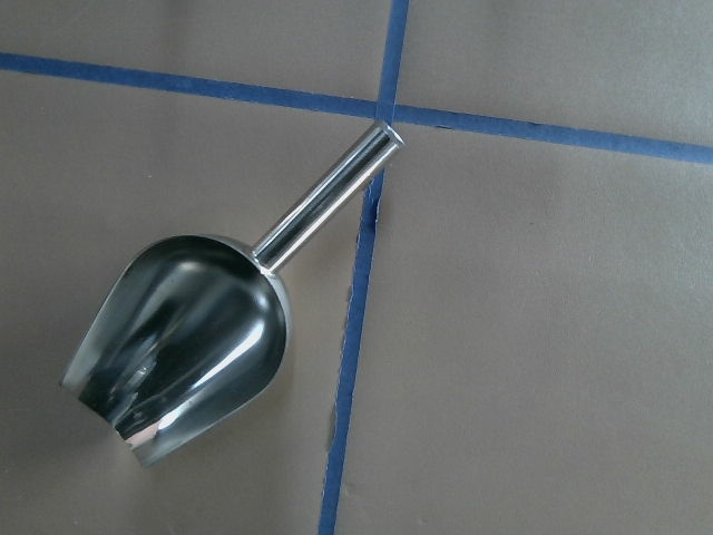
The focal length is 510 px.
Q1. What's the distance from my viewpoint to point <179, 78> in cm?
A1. 30.5 centimetres

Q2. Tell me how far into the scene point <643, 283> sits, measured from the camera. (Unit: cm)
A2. 30.9 centimetres

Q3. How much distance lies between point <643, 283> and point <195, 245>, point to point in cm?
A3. 26.1 centimetres

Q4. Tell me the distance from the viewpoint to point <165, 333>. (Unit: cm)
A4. 28.6 centimetres

